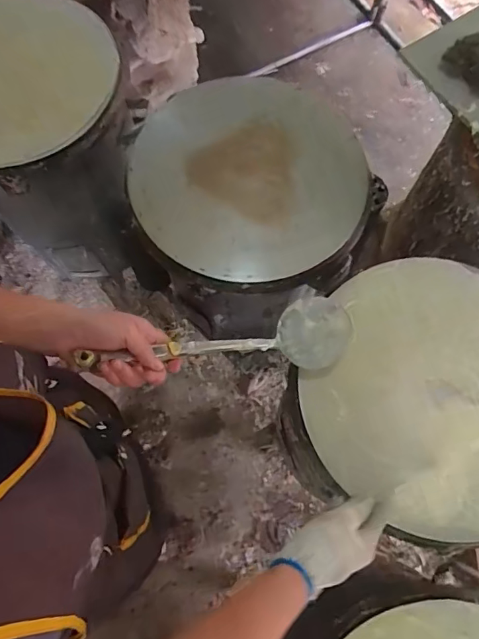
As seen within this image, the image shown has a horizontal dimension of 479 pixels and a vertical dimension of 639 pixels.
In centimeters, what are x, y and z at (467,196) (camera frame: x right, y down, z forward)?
(38.0, -20.6, 78.2)

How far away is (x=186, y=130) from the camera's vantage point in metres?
0.859

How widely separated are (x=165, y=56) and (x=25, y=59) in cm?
66.4

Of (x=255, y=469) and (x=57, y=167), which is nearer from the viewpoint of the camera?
(x=57, y=167)

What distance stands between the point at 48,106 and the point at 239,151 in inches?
22.99

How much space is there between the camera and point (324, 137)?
2.620 feet

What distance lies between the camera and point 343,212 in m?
0.788

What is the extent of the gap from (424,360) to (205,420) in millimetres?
916

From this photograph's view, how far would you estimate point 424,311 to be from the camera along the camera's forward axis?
2.211 ft

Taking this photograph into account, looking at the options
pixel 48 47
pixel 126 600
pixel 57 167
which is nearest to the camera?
pixel 57 167

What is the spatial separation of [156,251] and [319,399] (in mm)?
346

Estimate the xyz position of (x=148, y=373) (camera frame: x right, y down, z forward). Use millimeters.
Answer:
(-93, 55, 481)

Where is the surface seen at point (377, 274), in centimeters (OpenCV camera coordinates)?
(21.0, -6.9, 71.6)

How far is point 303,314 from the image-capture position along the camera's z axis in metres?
0.648

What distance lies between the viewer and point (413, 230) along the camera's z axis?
0.984 m

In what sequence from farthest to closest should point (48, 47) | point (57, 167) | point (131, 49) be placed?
point (131, 49) → point (48, 47) → point (57, 167)

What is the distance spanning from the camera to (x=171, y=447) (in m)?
1.413

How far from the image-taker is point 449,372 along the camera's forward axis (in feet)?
2.181

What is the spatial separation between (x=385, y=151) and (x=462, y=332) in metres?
1.133

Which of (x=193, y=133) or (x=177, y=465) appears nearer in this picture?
(x=193, y=133)

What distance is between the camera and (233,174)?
0.786 m

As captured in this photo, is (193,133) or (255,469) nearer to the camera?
(193,133)

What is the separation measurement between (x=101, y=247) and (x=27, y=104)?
14.60 inches
